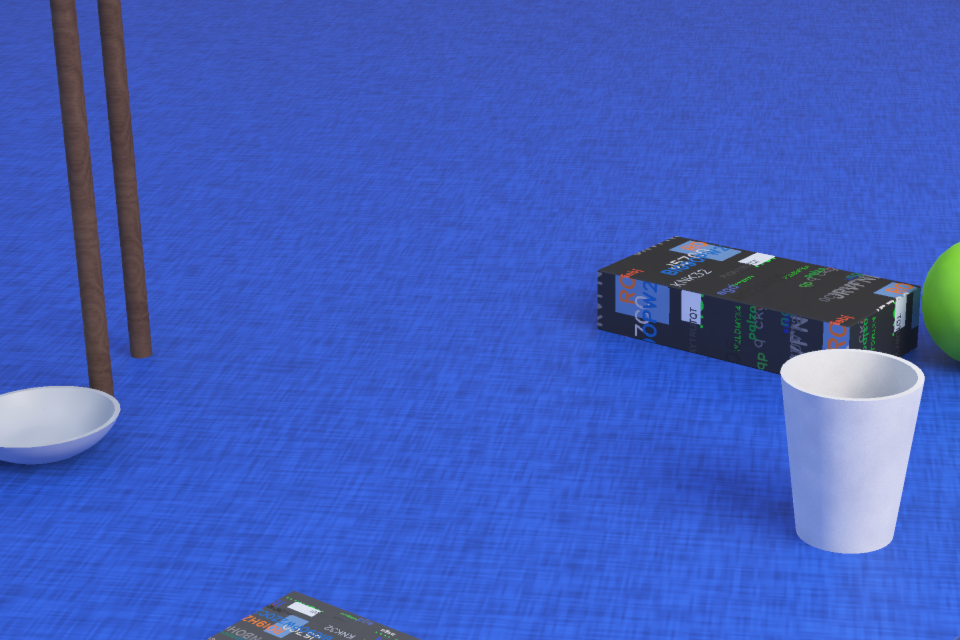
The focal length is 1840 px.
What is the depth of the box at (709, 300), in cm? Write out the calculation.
True size: about 20.1 cm
Edge pixels: (597, 278), (916, 343)
Apparent size = sqrt((916 - 597)^2 + (343 - 278)^2) = 326 px
Depth = focal length * true size / apparent size = 1840 * 20.1 / 326 = 113.4 cm
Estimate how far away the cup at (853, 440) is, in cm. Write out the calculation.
True size: about 10.0 cm
Edge pixels: (853, 349), (853, 553)
Apparent size = 553 - 349 = 204 px
Depth = focal length * true size / apparent size = 1840 * 10.0 / 204 = 90.2 cm
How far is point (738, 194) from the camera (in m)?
1.460
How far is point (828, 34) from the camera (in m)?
2.054
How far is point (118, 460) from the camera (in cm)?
100.1
